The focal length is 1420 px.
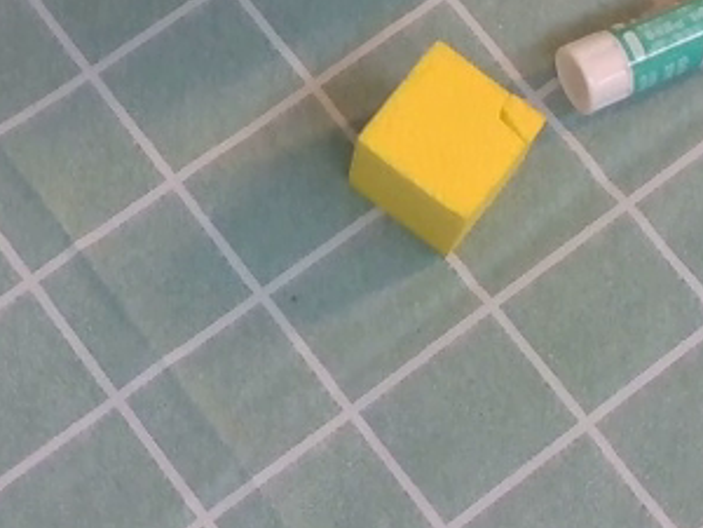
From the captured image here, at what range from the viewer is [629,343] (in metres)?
0.383

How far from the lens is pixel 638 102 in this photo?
40.1 cm

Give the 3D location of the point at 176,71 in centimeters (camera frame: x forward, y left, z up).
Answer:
(39.4, 4.8, 5.3)

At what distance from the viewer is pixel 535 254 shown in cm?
38.8

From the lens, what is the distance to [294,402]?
1.222 ft

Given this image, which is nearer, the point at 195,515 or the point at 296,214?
the point at 195,515

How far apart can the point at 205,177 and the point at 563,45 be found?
0.354 ft

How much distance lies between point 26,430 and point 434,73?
13.9 centimetres

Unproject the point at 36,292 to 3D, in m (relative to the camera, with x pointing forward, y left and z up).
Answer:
(0.375, 0.084, -0.007)

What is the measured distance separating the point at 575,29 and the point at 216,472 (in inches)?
6.30

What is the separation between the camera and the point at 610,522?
0.370 meters

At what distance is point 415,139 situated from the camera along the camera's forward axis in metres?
0.357

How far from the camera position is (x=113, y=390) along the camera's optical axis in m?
0.370

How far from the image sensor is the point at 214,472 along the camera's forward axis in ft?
1.201

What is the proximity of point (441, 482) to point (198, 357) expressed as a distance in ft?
0.234

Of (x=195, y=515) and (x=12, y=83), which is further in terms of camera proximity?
(x=12, y=83)

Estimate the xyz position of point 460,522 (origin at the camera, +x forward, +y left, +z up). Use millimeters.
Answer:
(367, -28, -66)

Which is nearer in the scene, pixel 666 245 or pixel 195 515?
pixel 195 515

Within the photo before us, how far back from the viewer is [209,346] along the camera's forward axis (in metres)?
0.375

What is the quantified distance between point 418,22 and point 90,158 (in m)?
0.100

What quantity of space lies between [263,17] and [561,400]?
0.439 ft
